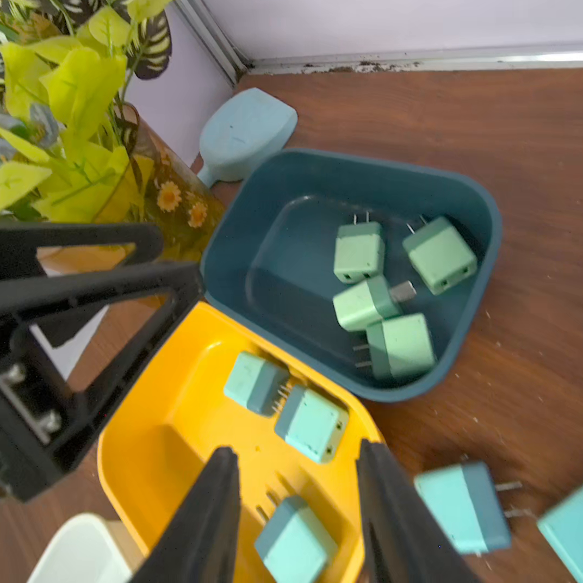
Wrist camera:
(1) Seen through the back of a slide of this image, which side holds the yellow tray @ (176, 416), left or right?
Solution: Right
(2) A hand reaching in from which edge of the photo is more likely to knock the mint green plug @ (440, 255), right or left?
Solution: Right
